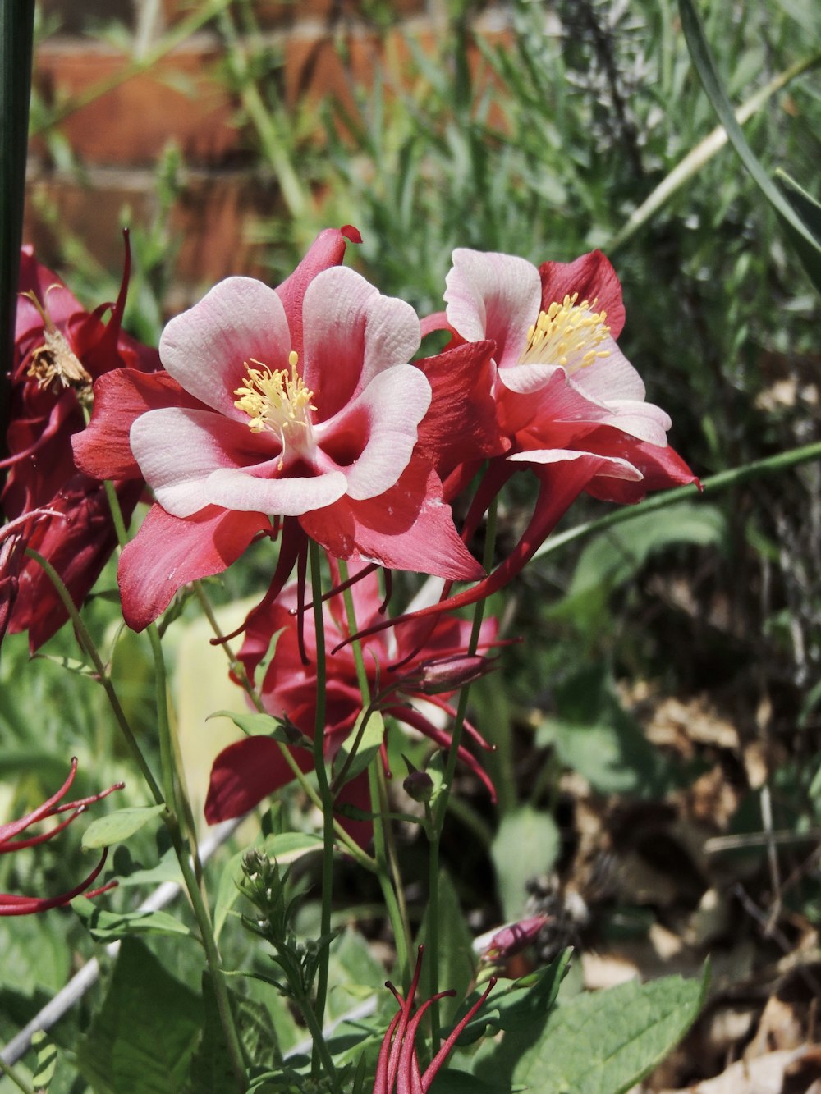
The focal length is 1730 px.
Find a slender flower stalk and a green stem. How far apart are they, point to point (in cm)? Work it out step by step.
Slender flower stalk: at (323, 794), depth ≈ 28.5 cm
Green stem: at (447, 797), depth ≈ 29.9 cm
Gap across the image ≈ 2.1 cm
Depth gap = 29.9 - 28.5 = 1.4 cm
Total distance = sqrt(gap across the image^2 + depth gap^2) = sqrt(2.1^2 + 1.4^2) = 2.5 cm
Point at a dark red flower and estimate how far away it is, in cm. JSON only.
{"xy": [288, 433], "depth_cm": 29.5}
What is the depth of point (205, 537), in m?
0.281
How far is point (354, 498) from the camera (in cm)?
28.1
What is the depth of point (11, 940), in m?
0.418
